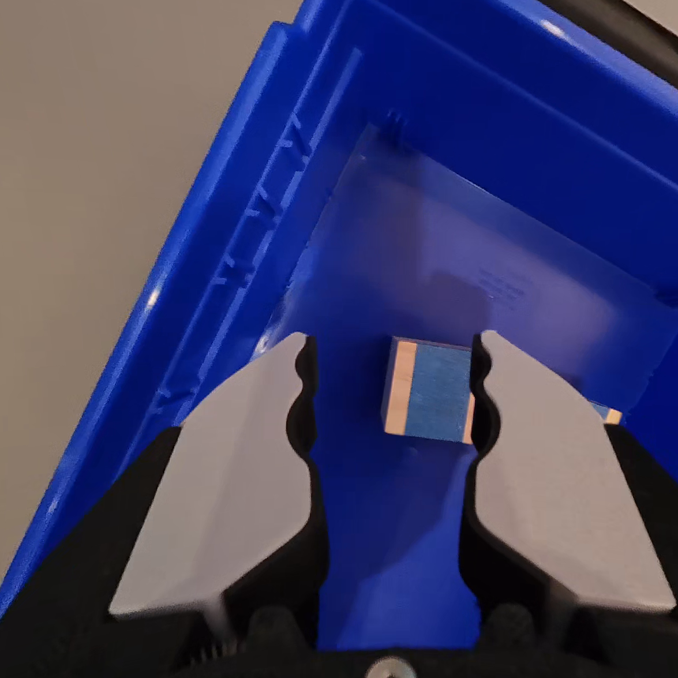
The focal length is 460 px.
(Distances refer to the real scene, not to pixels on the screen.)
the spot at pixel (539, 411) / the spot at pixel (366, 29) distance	13.3 centimetres
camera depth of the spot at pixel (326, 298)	22.5 centimetres
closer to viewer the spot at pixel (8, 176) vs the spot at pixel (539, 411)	The spot at pixel (539, 411)
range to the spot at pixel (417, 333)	22.3 centimetres
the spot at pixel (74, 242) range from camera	23.2 centimetres
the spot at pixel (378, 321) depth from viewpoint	22.4 centimetres
